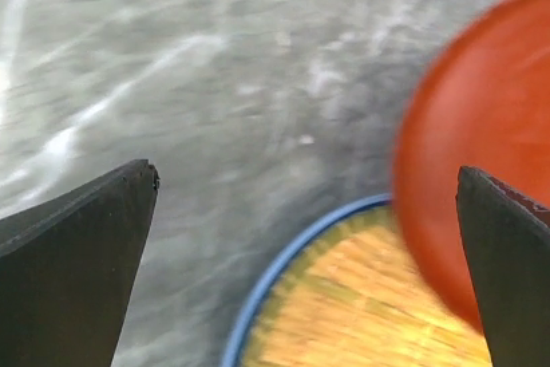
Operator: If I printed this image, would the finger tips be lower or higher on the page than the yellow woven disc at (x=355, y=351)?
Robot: higher
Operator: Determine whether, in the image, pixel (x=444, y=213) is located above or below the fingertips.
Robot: below
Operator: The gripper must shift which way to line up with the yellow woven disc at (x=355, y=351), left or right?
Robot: right
